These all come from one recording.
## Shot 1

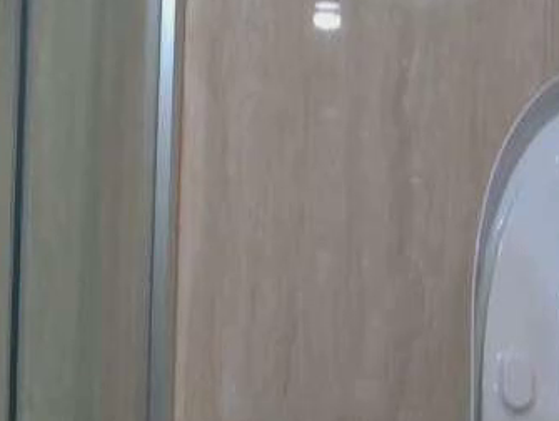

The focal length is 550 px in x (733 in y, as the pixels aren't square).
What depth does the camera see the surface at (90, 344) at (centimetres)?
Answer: 66.9
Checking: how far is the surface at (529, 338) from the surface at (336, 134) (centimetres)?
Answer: 44.3
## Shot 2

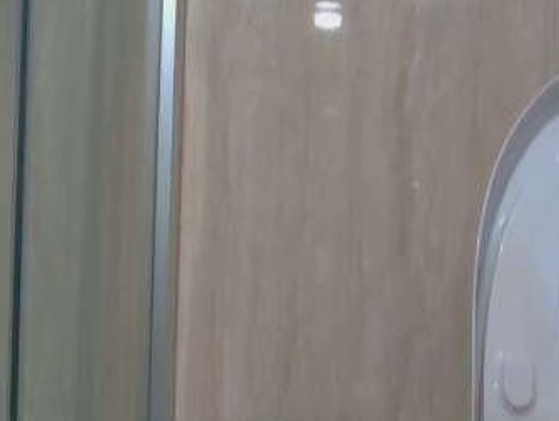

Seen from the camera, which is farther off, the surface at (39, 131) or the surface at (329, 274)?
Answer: surface at (329, 274)
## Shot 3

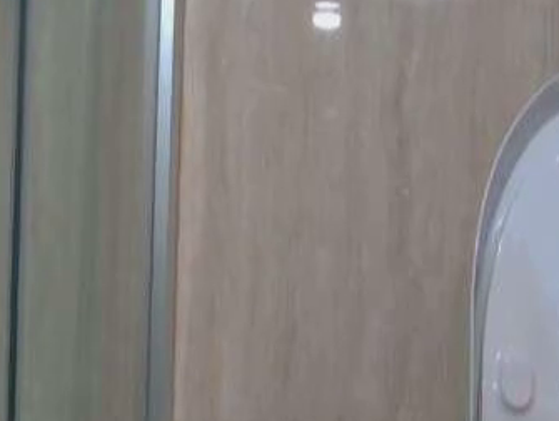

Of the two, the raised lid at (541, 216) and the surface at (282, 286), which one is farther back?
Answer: surface at (282, 286)
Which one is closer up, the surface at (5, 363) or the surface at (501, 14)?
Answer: surface at (5, 363)
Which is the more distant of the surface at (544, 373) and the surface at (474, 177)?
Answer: surface at (474, 177)
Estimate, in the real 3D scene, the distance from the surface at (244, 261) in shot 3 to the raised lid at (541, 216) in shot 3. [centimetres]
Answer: 45.9
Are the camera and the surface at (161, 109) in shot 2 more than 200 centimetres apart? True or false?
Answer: False
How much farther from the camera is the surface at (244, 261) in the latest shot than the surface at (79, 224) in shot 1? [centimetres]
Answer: 23.9
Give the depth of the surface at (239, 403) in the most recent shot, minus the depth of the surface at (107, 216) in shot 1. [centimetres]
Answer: 13.1
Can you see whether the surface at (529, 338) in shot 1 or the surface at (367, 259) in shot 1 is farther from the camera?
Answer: surface at (367, 259) in shot 1
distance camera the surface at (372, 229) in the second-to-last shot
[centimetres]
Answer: 85.8
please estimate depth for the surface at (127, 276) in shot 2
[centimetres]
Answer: 79.2
